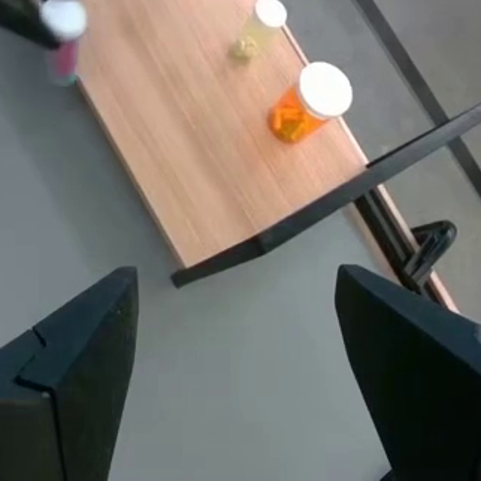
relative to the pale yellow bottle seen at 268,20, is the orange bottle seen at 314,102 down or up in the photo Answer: down
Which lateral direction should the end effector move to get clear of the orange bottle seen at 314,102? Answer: left
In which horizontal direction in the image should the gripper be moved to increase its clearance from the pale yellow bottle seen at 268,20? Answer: left
